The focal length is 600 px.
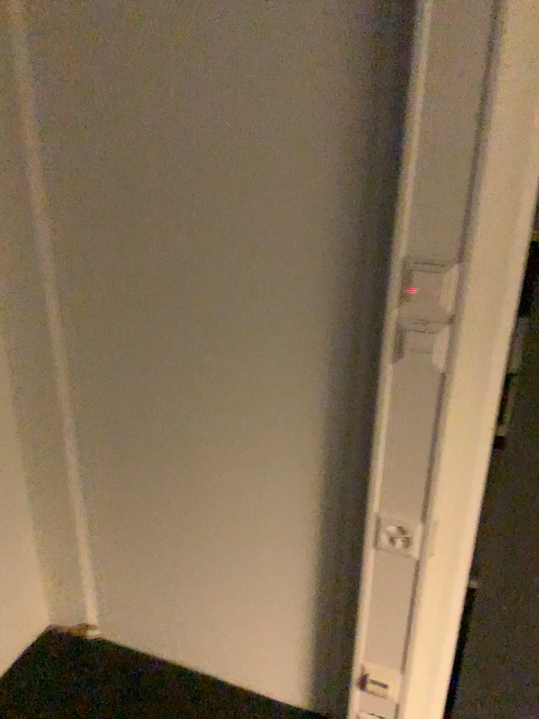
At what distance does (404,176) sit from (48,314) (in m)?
0.88

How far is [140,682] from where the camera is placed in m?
1.64

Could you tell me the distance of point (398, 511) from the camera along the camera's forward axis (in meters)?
1.15

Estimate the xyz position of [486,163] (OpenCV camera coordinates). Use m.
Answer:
(0.34, -0.29, 0.94)

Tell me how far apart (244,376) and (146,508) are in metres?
0.49

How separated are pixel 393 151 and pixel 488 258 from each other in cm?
24

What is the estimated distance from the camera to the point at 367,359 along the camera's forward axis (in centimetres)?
114

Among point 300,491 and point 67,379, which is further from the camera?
point 67,379

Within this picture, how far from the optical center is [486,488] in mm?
1256

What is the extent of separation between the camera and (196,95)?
1096 millimetres

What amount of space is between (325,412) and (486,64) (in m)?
0.68

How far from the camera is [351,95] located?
1010 mm

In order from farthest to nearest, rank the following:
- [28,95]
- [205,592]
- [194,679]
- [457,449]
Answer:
[194,679]
[205,592]
[28,95]
[457,449]

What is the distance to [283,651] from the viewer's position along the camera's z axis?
1512mm

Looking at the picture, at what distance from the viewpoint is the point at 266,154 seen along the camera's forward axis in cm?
109

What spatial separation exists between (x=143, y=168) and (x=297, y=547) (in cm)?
90

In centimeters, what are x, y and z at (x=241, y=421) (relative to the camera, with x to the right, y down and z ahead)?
(-6, 15, 131)

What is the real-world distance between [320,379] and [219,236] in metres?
0.35

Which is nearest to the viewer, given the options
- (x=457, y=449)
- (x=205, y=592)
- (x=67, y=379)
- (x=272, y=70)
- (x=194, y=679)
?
(x=272, y=70)

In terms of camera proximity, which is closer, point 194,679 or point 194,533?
point 194,533

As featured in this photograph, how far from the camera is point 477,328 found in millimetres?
1033

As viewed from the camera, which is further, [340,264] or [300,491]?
[300,491]

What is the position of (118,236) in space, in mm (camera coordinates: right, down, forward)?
(-315, -242, 1254)
